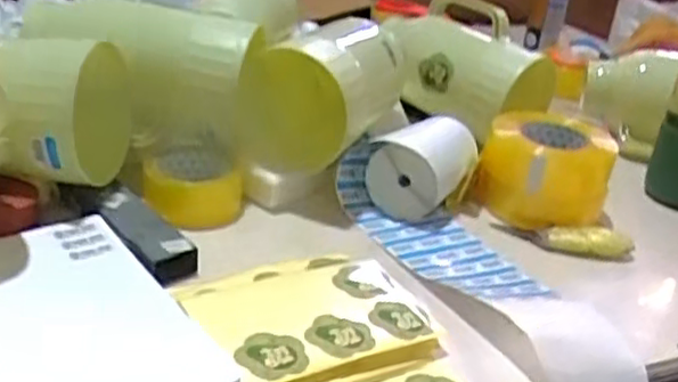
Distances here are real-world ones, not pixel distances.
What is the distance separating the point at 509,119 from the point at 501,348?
35.2cm

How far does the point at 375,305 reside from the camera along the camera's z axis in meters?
0.654

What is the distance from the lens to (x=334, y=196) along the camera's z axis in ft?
2.856

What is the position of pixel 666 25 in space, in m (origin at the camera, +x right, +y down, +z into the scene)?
(0.542, -0.274, 1.287)

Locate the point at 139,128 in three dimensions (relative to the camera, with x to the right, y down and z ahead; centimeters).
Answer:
(-20.6, -6.5, 79.6)

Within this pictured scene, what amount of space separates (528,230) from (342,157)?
21.0 cm

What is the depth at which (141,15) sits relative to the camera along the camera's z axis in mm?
815

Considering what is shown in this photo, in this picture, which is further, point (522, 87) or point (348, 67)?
point (522, 87)

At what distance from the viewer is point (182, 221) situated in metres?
0.779

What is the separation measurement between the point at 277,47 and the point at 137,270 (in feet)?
0.925

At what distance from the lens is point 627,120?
3.334ft

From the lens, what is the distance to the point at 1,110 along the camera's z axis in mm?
599

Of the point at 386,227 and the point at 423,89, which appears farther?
the point at 423,89

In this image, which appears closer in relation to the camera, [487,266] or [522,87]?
[487,266]

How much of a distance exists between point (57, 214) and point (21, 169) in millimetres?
58

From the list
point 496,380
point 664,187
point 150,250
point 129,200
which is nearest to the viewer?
point 496,380

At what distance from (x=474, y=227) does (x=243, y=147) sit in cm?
29.1

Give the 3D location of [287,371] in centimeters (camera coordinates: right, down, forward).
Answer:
(-3.7, 13.1, 56.2)

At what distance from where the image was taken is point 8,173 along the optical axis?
0.699 metres

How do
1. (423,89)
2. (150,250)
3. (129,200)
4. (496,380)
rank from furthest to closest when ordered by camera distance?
(423,89)
(129,200)
(150,250)
(496,380)

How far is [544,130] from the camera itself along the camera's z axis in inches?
34.95

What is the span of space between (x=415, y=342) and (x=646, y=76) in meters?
0.605

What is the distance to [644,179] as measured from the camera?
0.953 m
